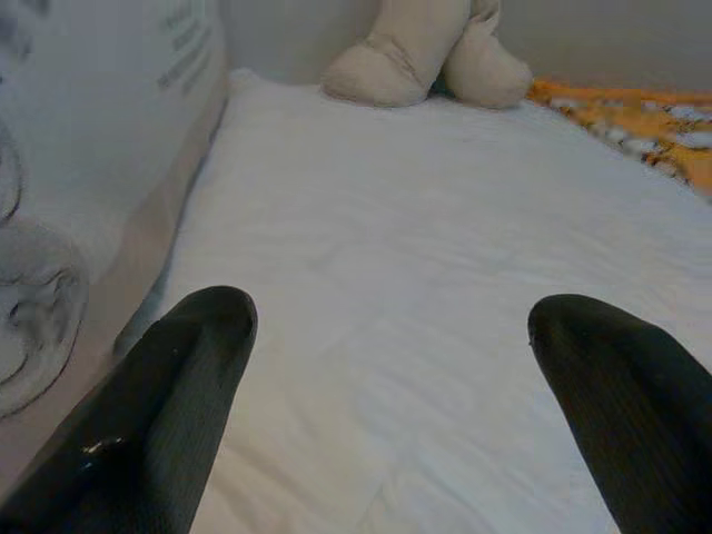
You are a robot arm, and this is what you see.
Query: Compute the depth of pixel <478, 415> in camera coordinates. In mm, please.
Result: 323 mm
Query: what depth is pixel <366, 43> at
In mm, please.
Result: 979 mm
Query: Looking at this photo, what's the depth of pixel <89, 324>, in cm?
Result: 23.7 cm
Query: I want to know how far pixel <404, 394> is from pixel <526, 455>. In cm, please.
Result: 8.9 cm
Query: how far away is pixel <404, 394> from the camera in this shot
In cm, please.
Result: 33.3 cm
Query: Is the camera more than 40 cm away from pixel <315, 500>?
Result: no
